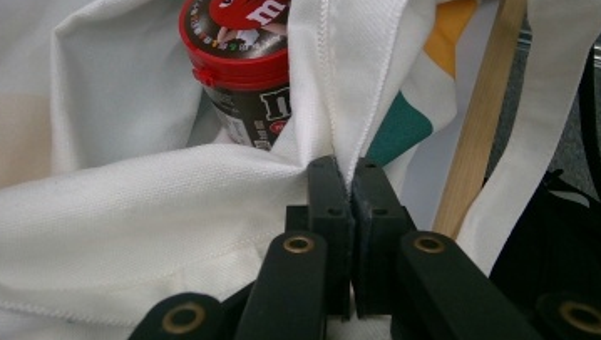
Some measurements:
Input: quick check: the spot at pixel (138, 245) or the canister at (241, 41) closer to cam?
Output: spot at pixel (138, 245)
Input: quick check: the spot at pixel (466, 92) or the spot at pixel (344, 116) closer to cam?
Output: spot at pixel (344, 116)
Input: quick check: the spot at pixel (268, 113) or the spot at pixel (59, 215) closer to cam?
Output: spot at pixel (59, 215)
Input: What distance is the spot at pixel (206, 201) from the camera at? I need it in cm.
Output: 10.2
Input: At what distance from the camera does the spot at pixel (256, 190) appear? I need it in cm.
Output: 10.2
Input: If you stretched a string from the spot at pixel (59, 215) straight to the canister at (241, 41), how long would it be? I need it in cm.
Output: 8.9
